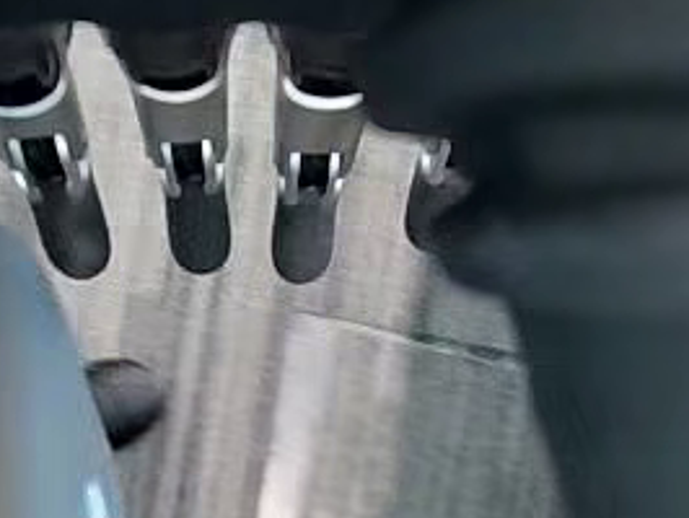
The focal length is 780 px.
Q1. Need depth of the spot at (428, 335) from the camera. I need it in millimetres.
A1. That's 602 mm.

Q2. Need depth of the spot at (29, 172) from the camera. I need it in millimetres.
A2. That's 132 mm.

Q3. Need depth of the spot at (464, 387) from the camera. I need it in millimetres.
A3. That's 601 mm.

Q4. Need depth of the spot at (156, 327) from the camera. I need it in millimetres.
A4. That's 566 mm.

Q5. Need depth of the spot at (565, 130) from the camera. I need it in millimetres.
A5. That's 50 mm.

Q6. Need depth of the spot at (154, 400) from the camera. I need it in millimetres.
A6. That's 553 mm.

